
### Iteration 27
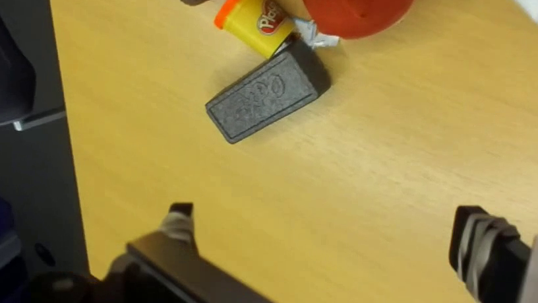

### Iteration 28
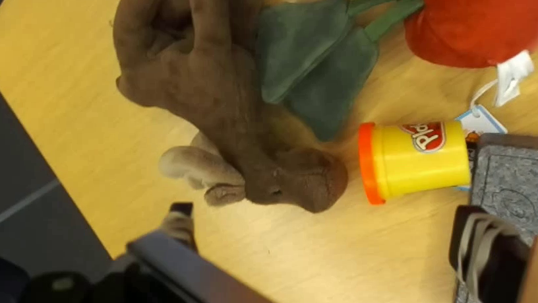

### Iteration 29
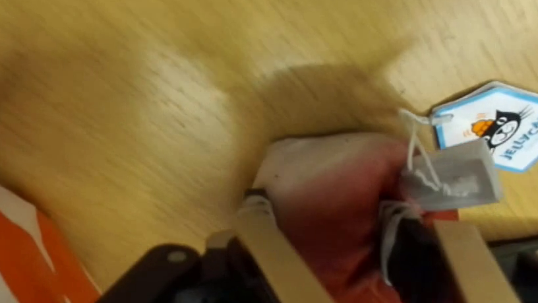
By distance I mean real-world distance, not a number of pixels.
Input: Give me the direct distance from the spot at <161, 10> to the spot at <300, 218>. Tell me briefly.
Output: Best guess: 8 centimetres.
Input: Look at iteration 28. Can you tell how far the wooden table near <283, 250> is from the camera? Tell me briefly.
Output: Maybe 37 centimetres.
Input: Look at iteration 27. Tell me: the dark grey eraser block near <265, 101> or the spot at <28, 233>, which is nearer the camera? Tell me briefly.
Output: I'd say the dark grey eraser block near <265, 101>.
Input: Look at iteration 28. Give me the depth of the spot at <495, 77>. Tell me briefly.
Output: The spot at <495, 77> sits about 28 centimetres away.
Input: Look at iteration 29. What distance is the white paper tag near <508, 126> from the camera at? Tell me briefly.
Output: Around 18 centimetres.
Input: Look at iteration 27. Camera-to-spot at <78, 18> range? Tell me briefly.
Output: Its depth is about 56 centimetres.
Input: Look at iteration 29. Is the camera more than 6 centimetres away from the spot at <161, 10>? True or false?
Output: True
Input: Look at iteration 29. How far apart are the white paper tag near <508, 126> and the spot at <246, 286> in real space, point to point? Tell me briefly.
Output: roughly 12 centimetres
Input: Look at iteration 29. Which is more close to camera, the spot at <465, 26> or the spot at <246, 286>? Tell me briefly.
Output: Pretty sure it's the spot at <246, 286>.
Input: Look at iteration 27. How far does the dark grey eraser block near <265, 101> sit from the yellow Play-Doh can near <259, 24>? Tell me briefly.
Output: About 8 centimetres, straight-line.
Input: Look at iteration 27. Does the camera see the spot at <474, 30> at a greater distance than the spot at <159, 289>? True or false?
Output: True
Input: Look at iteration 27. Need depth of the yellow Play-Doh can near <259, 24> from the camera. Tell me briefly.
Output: It's 39 centimetres away.
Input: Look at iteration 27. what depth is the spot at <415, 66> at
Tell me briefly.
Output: Maybe 39 centimetres.
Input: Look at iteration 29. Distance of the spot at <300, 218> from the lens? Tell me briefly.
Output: 15 centimetres.
